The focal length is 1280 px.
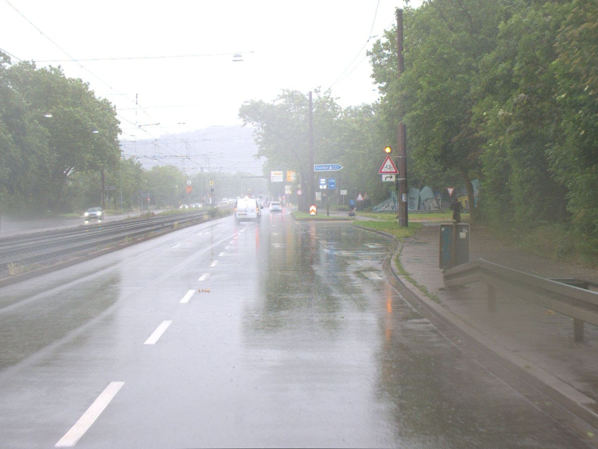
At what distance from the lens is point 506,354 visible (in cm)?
1278

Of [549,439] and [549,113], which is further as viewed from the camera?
[549,113]

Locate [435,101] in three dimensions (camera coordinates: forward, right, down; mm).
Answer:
(61347, 6518, -5836)

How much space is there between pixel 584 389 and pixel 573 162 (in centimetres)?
2046

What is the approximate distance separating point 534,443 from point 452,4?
61.6m

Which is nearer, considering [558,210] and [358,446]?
[358,446]

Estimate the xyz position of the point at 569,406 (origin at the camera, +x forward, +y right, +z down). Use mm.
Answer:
(9628, 2029, 1353)

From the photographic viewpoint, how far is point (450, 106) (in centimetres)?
6137

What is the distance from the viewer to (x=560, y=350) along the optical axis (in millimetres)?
12857

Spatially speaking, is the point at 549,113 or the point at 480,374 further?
the point at 549,113

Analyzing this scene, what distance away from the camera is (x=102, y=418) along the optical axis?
945cm

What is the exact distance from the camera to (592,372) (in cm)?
1097

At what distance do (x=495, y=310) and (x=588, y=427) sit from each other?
8.29m

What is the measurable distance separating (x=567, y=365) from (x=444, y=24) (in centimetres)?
5374

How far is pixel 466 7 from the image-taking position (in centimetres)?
6315

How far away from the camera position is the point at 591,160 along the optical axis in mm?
25808

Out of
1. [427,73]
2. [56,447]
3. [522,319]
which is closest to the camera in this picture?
[56,447]

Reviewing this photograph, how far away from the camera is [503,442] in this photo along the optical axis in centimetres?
836

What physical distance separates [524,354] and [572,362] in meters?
1.02

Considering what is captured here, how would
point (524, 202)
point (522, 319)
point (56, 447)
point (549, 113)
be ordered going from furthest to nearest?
point (524, 202) → point (549, 113) → point (522, 319) → point (56, 447)

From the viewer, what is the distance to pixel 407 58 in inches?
3013

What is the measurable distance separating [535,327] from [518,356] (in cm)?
243

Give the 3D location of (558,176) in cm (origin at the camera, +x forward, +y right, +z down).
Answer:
(3660, 740, -135)
